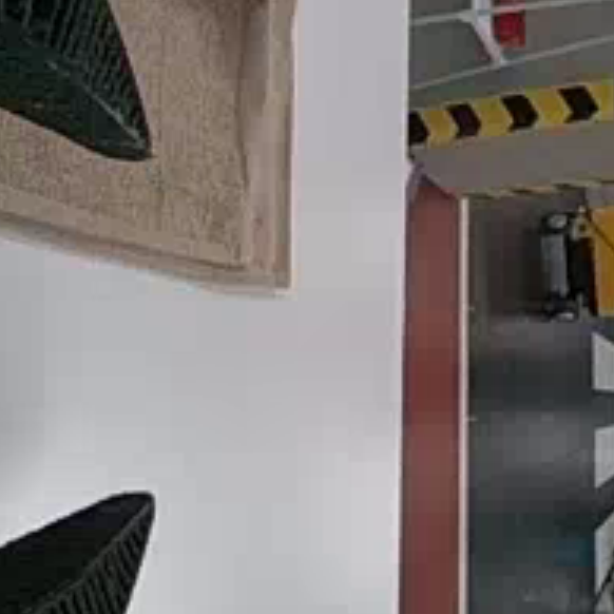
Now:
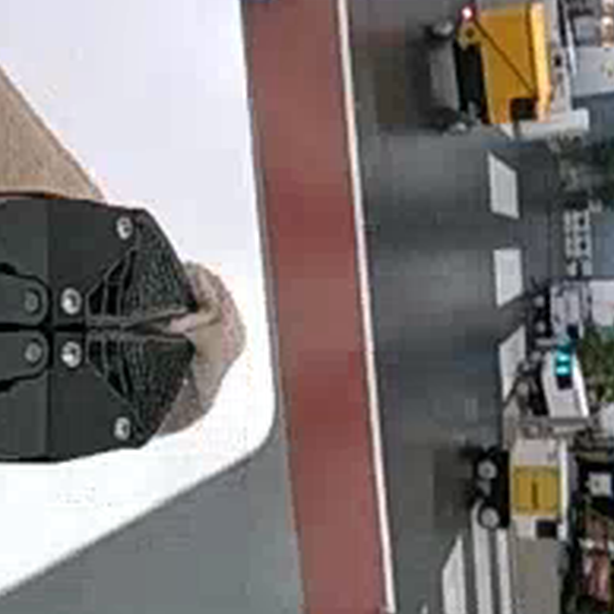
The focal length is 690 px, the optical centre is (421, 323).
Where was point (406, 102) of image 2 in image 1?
[516, 290]
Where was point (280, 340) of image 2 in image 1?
hidden
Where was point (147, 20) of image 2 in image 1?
[320, 559]
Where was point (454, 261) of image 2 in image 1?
[553, 437]
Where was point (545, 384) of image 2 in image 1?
out of view
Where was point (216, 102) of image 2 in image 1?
[371, 591]
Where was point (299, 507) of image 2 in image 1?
out of view
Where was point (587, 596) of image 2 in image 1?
out of view
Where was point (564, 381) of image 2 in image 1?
out of view
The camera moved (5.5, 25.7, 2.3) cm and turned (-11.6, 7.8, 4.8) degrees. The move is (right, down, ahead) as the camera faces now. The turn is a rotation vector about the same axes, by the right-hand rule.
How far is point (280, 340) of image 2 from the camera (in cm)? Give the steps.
Match in image 1: hidden, so can't triangulate
Depth ≈ 237.9 cm
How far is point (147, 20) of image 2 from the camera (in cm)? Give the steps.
Match in image 1: (320, 559)
Lens distortion: small
With the camera's turn undone = (320, 559) rotated by (11.6, -7.8, -4.8) degrees = (243, 427)
Parallax in y = 427 - 20 = 407 px
Pixels from centre = 427 - 323 = 104 px
Depth = (focal length × move down - pixels from centre × move ahead) / parallax = (690 × 25.7 - 104 × 2.3) / 407 = (17733 - 239.2) / 407 = 17493.8 / 407 = 43.0 cm
